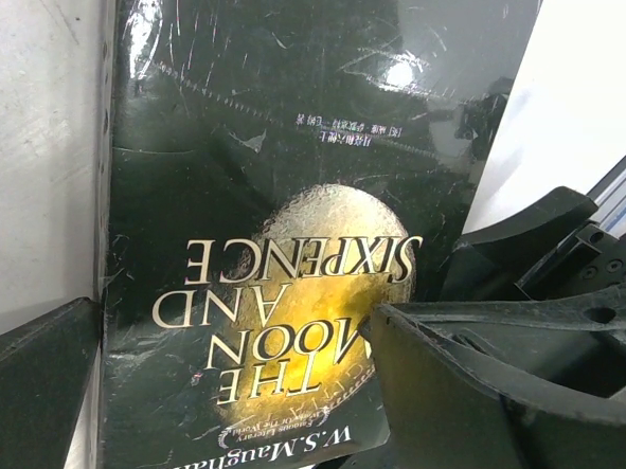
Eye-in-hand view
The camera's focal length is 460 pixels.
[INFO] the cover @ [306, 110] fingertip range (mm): 67
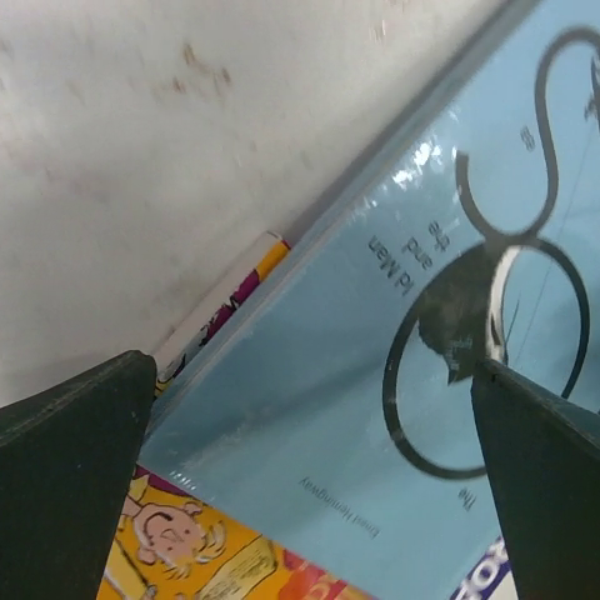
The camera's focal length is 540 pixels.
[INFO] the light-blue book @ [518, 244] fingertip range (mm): 80
